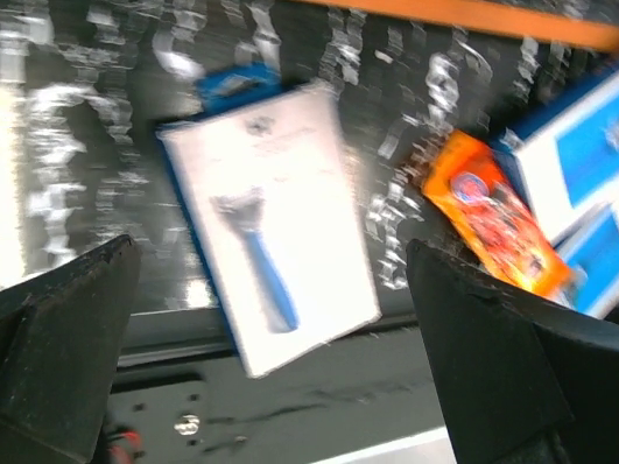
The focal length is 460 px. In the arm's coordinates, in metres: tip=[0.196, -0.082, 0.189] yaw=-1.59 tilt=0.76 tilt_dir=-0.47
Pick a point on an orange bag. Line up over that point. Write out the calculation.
Orange bag: pixel (464, 184)
Going straight down, the gripper lands at: (186, 176)
Gap right in the picture ≈ 0.236 m
Gap up in the picture ≈ -0.021 m
Picture right, in the arm's axes = (cos(yaw), sin(yaw)) = (cos(-1.59), sin(-1.59)) = (-0.019, -1.000)
Picture up, in the arm's axes = (-sin(yaw), cos(yaw)) = (1.000, -0.019)
Move = gap right × picture right + gap up × picture up = 0.236 × (-0.019, -1.000) + (-0.021) × (1.000, -0.019) = (-0.025, -0.236) m
New position = tip + move = (0.196, -0.082) + (-0.025, -0.236) = (0.171, -0.318) m
Distance to move = √((-0.025)² + (-0.236)²) = 0.237 m
Lined up before moving (within 0.02 m)? 0.237 ≥ 0.02, so no
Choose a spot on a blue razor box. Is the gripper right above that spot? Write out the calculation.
Blue razor box: pixel (563, 155)
Going straight down, the gripper lands at: (186, 176)
Gap right in the picture ≈ 0.331 m
Gap up in the picture ≈ 0.003 m
Picture right, in the arm's axes = (cos(yaw), sin(yaw)) = (cos(-1.59), sin(-1.59)) = (-0.019, -1.000)
Picture up, in the arm's axes = (-sin(yaw), cos(yaw)) = (1.000, -0.019)
Move = gap right × picture right + gap up × picture up = 0.331 × (-0.019, -1.000) + 0.003 × (1.000, -0.019) = (-0.003, -0.331) m
New position = tip + move = (0.196, -0.082) + (-0.003, -0.331) = (0.193, -0.413) m
Distance to move = √((-0.003)² + (-0.331)²) = 0.331 m
Lined up (within 0.02 m)? 0.331 ≥ 0.02, so no
